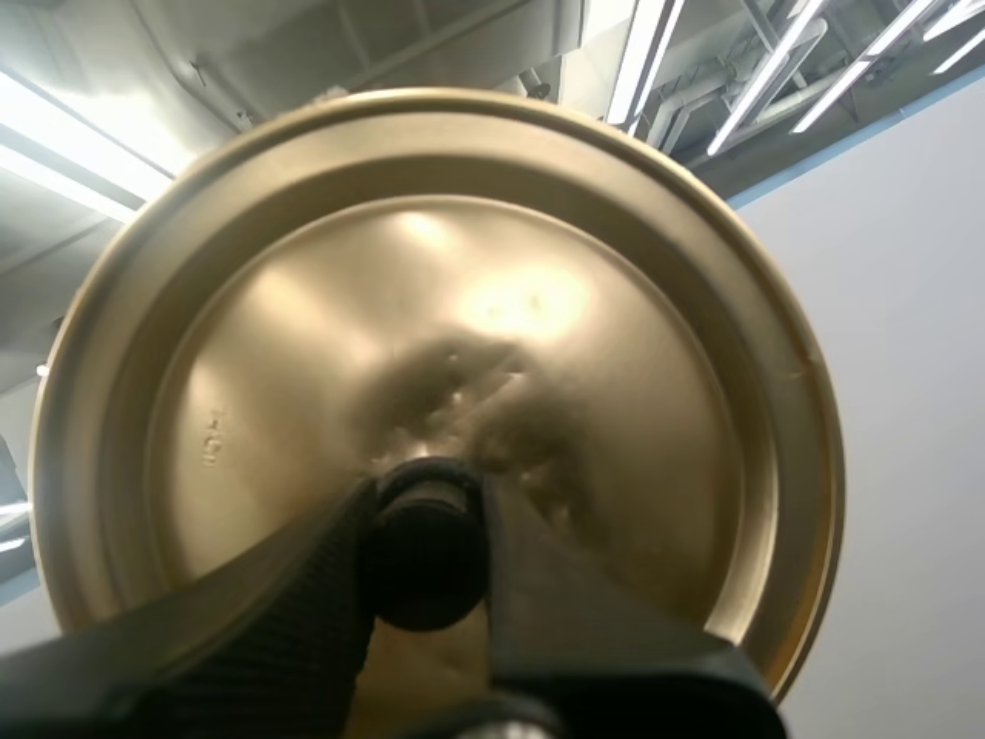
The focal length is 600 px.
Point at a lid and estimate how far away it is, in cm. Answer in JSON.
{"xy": [480, 277], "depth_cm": 13.3}
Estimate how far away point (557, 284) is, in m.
0.133
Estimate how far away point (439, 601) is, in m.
0.109
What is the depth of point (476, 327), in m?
0.133
